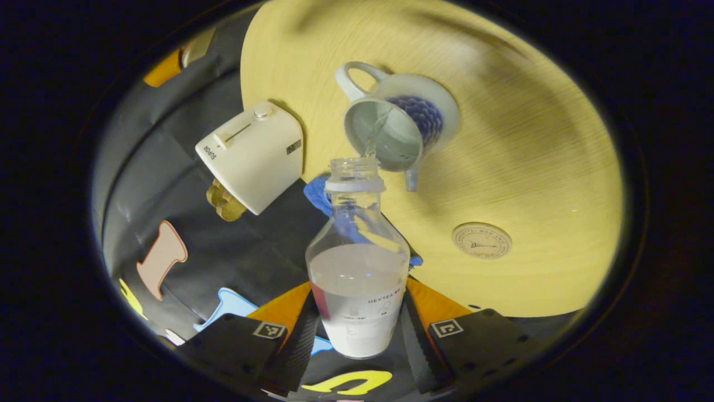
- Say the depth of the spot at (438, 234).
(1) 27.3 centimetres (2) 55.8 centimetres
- 1
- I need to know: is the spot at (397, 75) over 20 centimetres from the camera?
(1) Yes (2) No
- 2
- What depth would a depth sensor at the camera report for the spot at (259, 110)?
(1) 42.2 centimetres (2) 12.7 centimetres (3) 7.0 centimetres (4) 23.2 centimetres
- 4
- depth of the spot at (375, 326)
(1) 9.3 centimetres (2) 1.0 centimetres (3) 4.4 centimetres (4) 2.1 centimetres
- 1
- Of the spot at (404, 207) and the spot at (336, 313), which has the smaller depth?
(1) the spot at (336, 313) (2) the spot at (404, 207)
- 1
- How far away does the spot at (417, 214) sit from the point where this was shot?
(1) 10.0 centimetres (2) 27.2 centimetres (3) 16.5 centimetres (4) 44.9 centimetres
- 2
